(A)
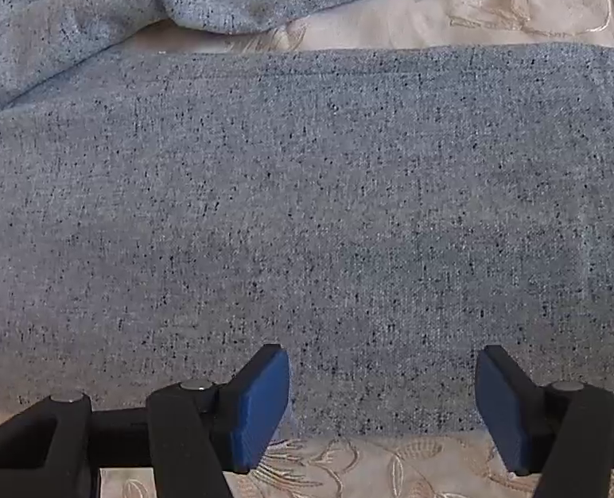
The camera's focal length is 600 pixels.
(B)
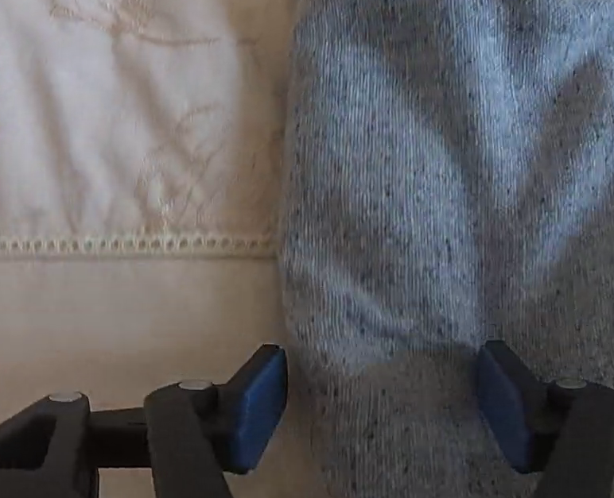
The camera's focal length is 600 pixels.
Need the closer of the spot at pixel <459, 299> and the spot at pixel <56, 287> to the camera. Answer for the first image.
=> spot at pixel <459, 299>
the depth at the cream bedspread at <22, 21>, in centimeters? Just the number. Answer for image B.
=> 20.1
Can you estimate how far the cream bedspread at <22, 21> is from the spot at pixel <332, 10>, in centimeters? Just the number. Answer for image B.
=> 12.5
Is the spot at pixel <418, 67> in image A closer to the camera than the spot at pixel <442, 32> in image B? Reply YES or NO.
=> NO.
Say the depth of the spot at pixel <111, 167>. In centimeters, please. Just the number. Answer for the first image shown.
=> 34.1
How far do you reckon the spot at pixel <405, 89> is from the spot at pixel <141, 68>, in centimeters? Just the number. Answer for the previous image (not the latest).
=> 16.3
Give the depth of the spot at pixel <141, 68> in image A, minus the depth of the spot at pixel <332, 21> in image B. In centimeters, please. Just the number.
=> 18.3
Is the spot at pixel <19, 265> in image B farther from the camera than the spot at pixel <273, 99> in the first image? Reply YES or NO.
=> NO.
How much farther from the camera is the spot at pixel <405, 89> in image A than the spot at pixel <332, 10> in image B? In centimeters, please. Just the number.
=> 13.1
